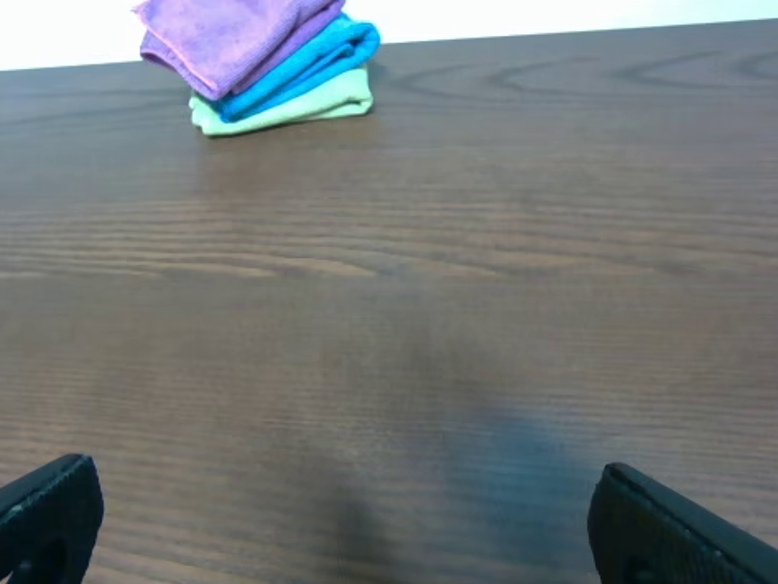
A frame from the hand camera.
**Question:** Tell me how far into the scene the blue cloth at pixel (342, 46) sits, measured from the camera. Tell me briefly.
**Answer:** That's 44.4 cm.

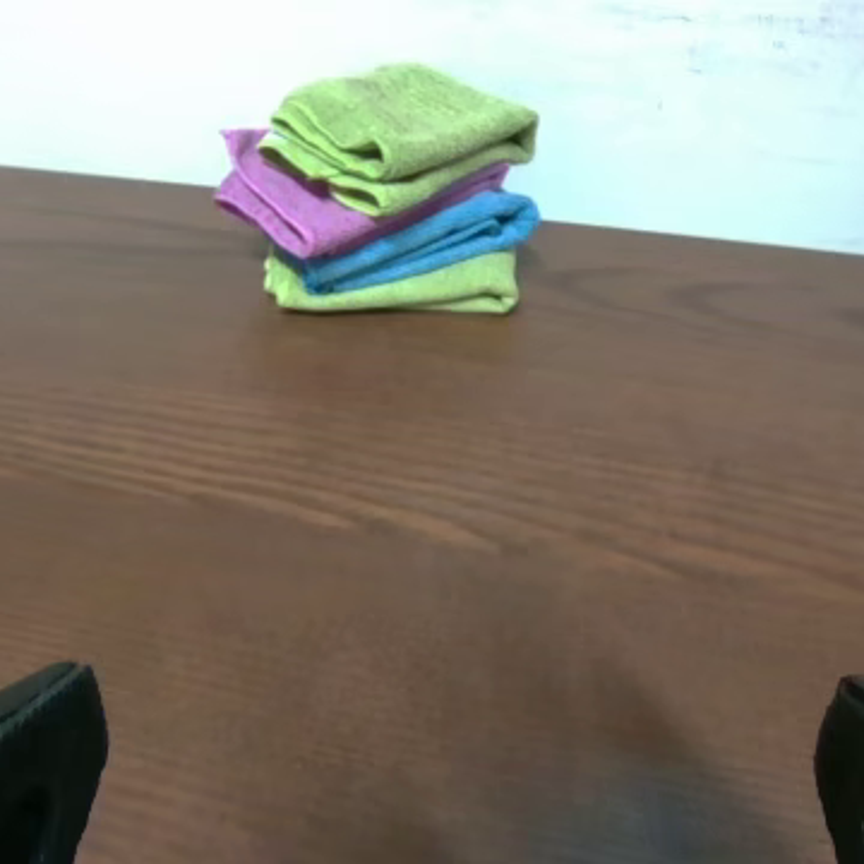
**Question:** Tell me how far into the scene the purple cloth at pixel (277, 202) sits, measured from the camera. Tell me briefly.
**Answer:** That's 43.9 cm.

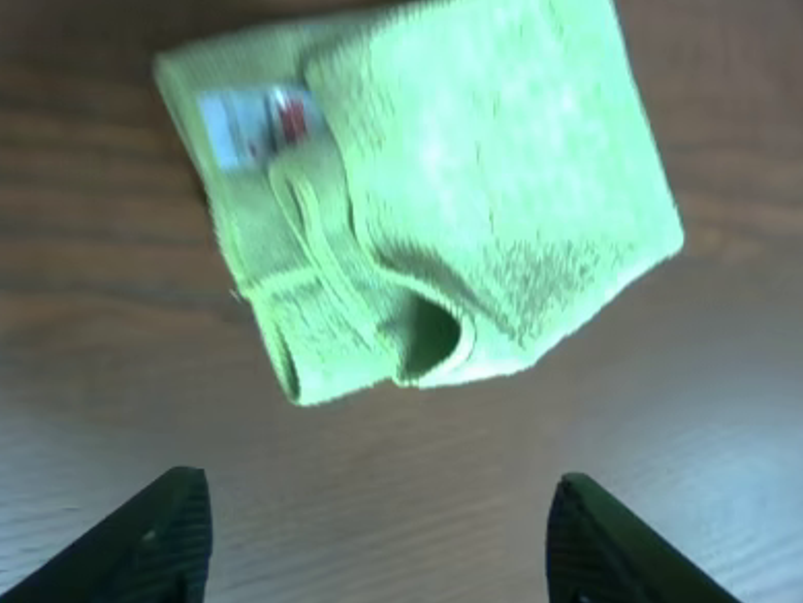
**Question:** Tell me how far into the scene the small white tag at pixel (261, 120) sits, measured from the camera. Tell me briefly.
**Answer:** That's 18.0 cm.

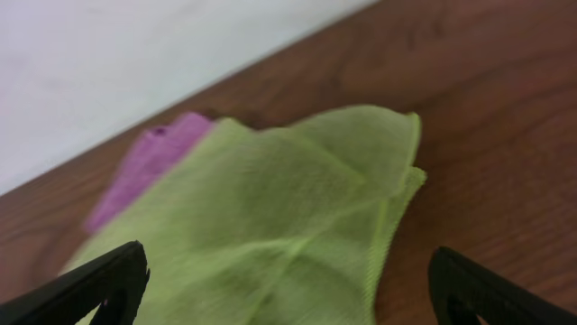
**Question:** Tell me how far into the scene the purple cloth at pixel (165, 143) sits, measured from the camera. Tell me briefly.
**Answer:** That's 22.1 cm.

